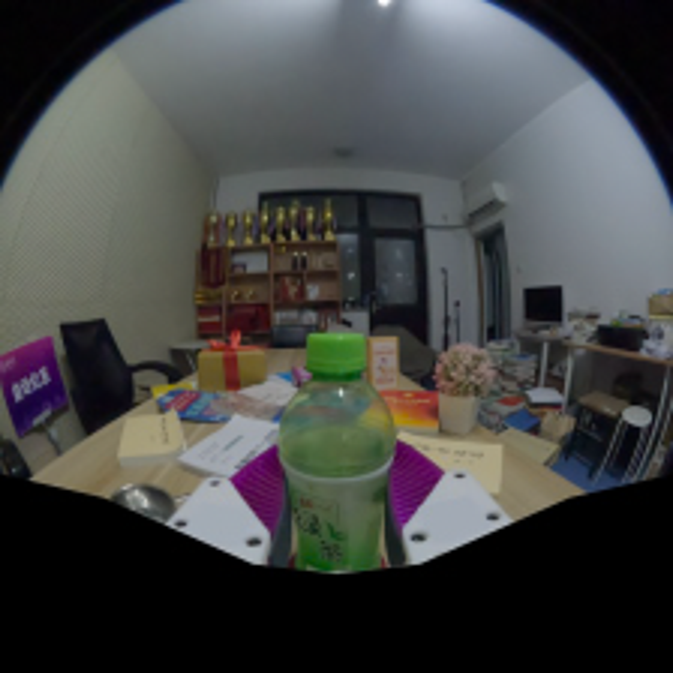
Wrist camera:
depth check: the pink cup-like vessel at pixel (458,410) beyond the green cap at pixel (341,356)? yes
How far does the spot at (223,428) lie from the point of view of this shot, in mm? Roughly 429 millimetres from the viewpoint.
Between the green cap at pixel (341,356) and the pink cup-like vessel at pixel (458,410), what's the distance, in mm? They're about 393 millimetres apart.
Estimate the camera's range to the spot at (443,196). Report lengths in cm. Its depth is about 342.3 centimetres.
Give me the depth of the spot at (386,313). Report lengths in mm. Looks like 3555 millimetres.
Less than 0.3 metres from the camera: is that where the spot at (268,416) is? no
